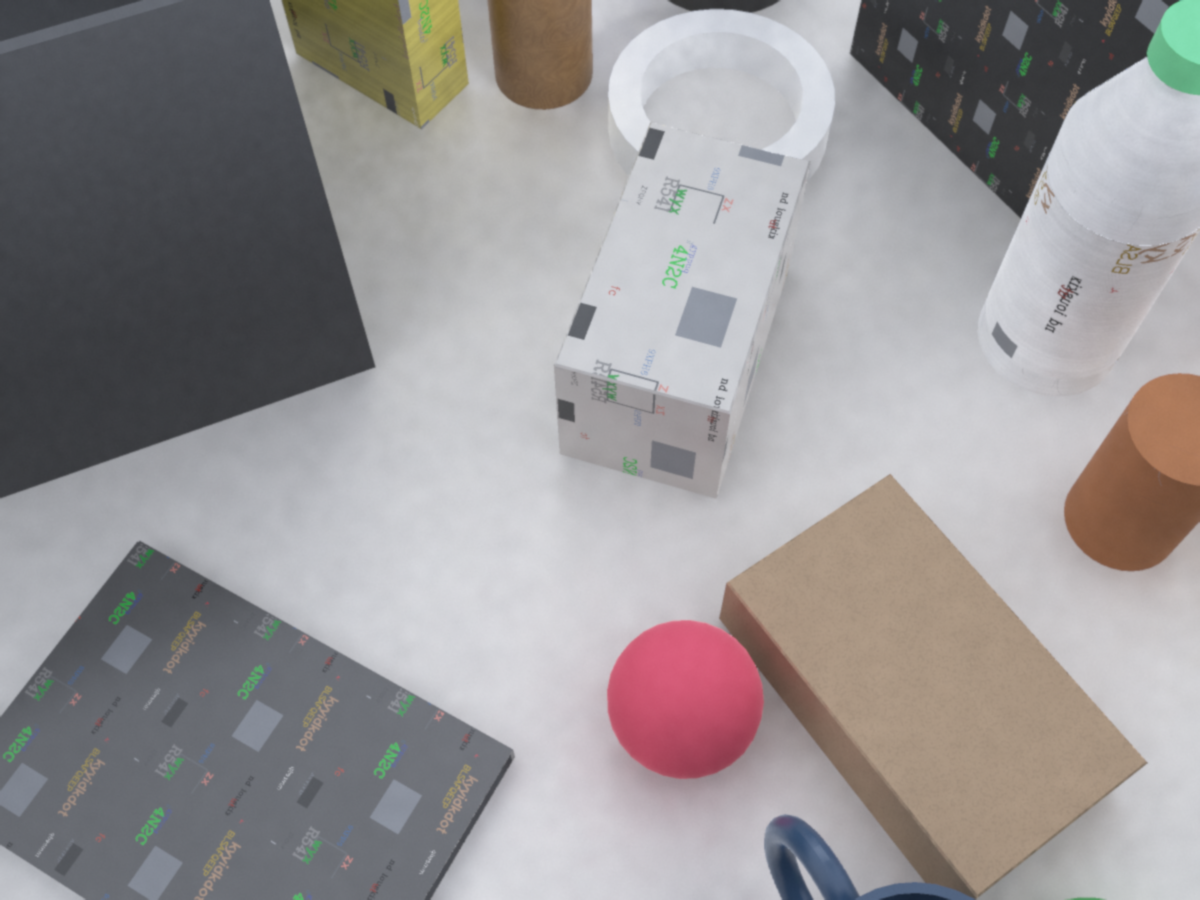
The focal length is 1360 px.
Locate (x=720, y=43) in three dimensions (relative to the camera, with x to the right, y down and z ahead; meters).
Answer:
(0.058, -0.196, 0.659)

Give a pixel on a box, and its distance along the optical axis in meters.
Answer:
(925, 690), 0.485 meters

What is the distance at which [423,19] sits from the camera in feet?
1.989

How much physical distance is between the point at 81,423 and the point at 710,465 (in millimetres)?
251

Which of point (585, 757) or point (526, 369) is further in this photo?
point (526, 369)

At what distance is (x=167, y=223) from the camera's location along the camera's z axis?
0.469m

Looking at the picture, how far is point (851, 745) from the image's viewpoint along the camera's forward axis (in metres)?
0.481

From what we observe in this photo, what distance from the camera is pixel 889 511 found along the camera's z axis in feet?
1.700

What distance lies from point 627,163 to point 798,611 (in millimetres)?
243

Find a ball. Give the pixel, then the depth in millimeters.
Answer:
[685, 699], 467 millimeters

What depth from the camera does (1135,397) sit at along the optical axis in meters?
0.496

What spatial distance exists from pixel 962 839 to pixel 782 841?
76 mm

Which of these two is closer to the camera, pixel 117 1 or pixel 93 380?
pixel 93 380

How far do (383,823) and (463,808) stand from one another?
29 mm

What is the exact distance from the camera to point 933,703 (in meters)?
0.483

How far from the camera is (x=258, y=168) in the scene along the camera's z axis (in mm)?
465

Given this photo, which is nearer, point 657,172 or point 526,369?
point 657,172

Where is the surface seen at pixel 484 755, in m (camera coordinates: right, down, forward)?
(-0.043, 0.113, 0.503)

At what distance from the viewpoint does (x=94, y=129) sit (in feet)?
1.385
